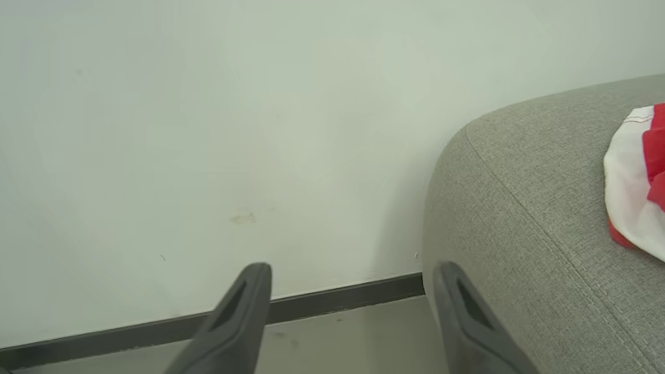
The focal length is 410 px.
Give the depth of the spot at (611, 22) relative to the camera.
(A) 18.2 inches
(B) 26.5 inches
(A) 18.2 inches
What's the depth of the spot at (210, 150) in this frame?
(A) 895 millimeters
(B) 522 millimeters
(B) 522 millimeters
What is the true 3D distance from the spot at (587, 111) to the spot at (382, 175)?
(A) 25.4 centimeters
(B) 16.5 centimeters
(A) 25.4 centimeters
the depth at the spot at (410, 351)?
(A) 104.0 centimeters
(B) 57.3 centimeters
(B) 57.3 centimeters
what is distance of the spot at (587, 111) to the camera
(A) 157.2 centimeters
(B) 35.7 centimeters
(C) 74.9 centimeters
(B) 35.7 centimeters
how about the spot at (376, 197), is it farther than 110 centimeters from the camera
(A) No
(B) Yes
(A) No
